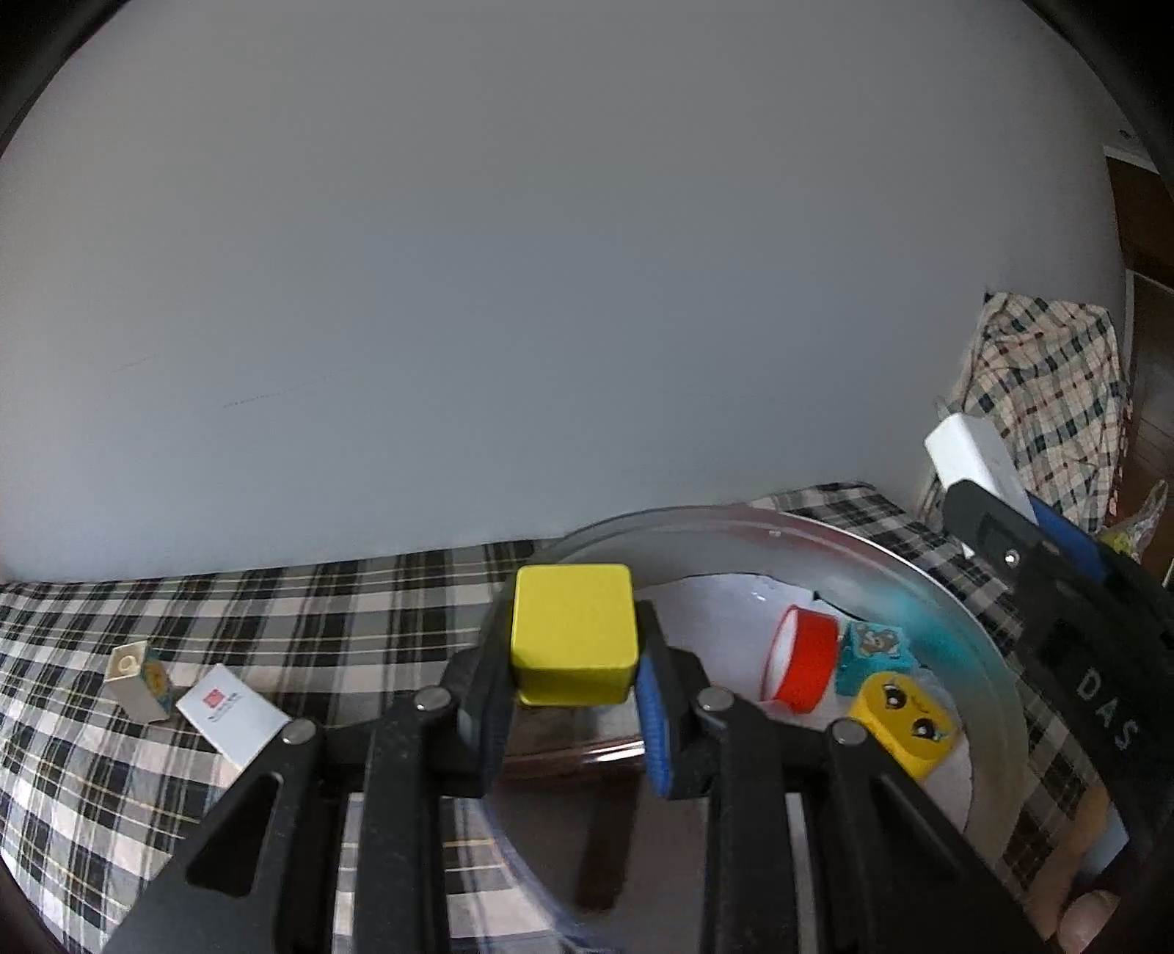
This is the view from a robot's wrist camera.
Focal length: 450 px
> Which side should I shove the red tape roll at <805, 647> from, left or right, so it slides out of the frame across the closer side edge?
Left.
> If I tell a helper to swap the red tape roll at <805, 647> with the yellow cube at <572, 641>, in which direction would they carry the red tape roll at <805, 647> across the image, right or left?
Left.
